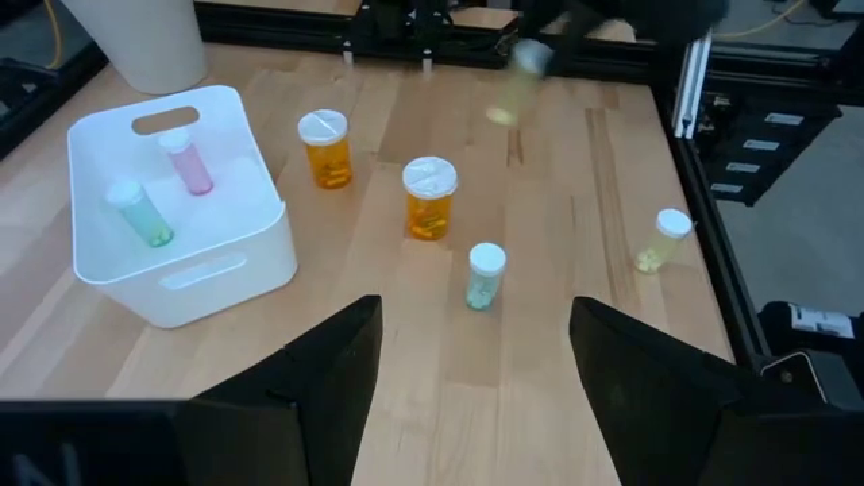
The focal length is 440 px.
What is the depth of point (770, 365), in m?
0.32
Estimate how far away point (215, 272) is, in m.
0.32
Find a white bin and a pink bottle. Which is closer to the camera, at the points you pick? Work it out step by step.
White bin: pixel (226, 261), depth ≈ 31.2 cm
Pink bottle: pixel (176, 141), depth ≈ 38.5 cm
Compare the depths: 31.2 < 38.5
Closer to the camera: white bin
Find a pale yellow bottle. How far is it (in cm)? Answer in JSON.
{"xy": [672, 222], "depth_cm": 35.4}
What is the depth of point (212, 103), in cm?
41.0
